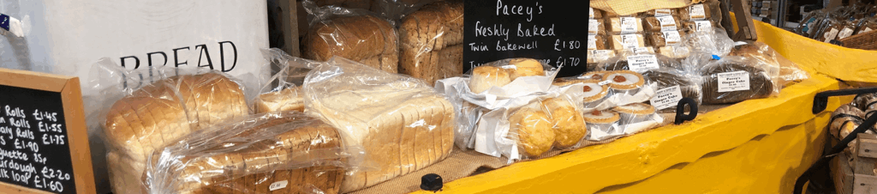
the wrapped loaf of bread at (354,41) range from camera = 1384 millimetres
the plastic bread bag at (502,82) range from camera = 1424 millimetres
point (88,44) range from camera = 1114 millimetres
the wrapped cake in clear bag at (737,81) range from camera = 1717 millimetres
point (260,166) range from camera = 1027 millimetres
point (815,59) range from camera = 2072 millimetres
